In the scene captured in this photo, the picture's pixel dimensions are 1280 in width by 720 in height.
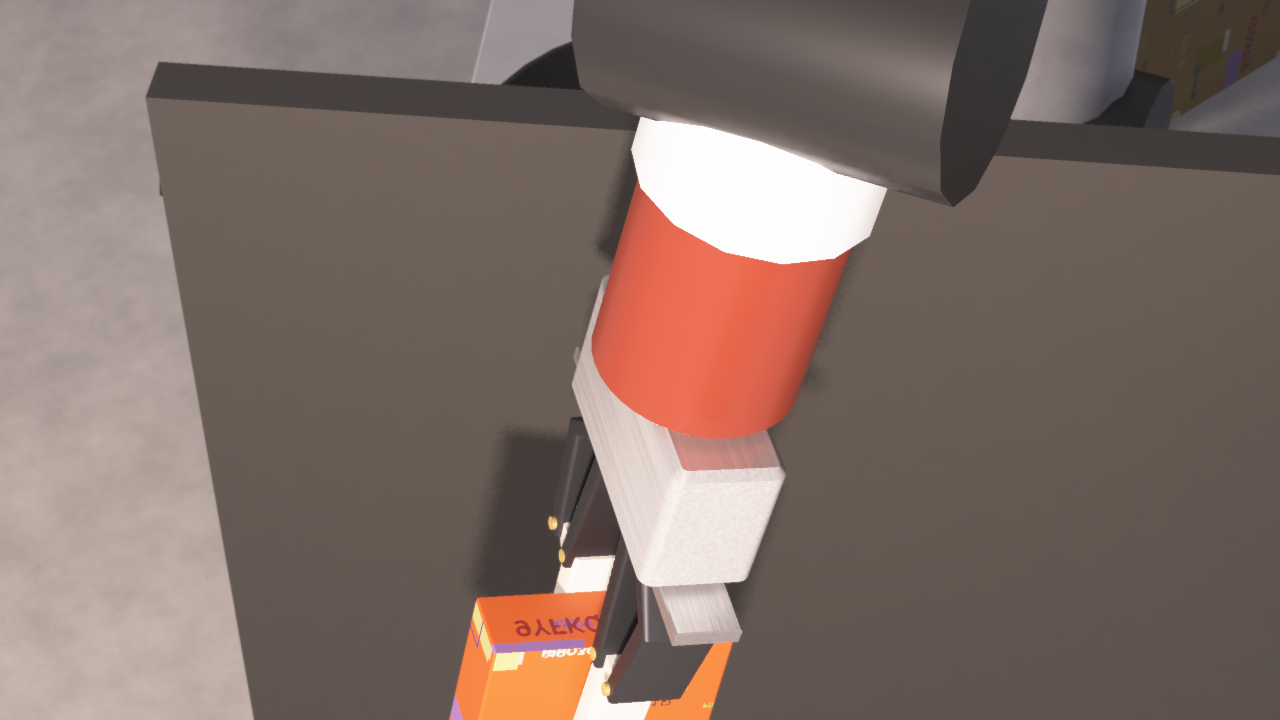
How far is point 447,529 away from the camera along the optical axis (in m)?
1.14

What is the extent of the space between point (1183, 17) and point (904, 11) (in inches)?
36.12

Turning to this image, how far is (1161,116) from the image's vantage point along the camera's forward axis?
4.697 ft

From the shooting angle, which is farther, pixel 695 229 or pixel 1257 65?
pixel 1257 65

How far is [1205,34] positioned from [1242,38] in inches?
1.67

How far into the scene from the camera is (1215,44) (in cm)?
162.7

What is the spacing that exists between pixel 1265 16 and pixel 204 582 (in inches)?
39.47

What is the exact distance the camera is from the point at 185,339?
242.8 cm

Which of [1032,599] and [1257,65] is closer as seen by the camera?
[1032,599]

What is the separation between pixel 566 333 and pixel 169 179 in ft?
0.52

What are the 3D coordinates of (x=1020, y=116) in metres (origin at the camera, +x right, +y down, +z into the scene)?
(0.191, -0.122, 1.400)

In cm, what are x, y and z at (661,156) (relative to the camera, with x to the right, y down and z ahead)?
(0.6, -5.7, 78.1)

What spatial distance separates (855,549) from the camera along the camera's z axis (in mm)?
1120

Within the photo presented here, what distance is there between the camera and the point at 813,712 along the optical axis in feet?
3.93

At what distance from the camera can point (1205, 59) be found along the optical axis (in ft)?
5.35

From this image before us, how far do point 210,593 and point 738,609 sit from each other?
3.743 feet

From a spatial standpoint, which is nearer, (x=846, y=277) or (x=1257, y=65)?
(x=846, y=277)

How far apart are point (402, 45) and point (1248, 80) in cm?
120.4

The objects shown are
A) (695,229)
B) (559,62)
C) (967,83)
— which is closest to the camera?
(967,83)

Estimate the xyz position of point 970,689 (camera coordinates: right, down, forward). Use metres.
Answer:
(0.139, 0.139, 1.176)

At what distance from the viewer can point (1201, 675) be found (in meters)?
1.15

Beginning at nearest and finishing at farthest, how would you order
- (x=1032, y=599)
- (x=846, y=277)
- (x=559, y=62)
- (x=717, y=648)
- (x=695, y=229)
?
(x=695, y=229)
(x=717, y=648)
(x=846, y=277)
(x=1032, y=599)
(x=559, y=62)

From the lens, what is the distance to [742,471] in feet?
2.74
